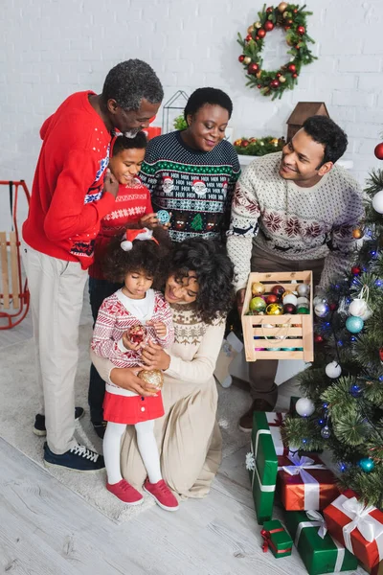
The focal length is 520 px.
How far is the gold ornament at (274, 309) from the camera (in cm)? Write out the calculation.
Edge pixels: (266, 309), (283, 309)
Physical size ~ 5.5 cm
Apparent size = 283 - 266 = 17 px
Distance = focal length * physical size / apparent size = 520 * 5.5 / 17 = 168.2 cm
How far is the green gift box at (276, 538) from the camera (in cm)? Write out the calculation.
Edge pixels: (276, 519), (276, 558)
Physical size ~ 12.0 cm
Apparent size = 558 - 519 = 39 px
Distance = focal length * physical size / apparent size = 520 * 12.0 / 39 = 160.0 cm
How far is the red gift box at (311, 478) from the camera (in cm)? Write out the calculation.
Edge pixels: (276, 487), (338, 487)
Physical size ~ 20.2 cm
Apparent size = 338 - 276 = 62 px
Distance = focal length * physical size / apparent size = 520 * 20.2 / 62 = 169.4 cm
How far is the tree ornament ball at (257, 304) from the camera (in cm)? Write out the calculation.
Edge pixels: (249, 304), (266, 304)
Physical size ~ 5.8 cm
Apparent size = 266 - 249 = 17 px
Distance = focal length * physical size / apparent size = 520 * 5.8 / 17 = 177.4 cm
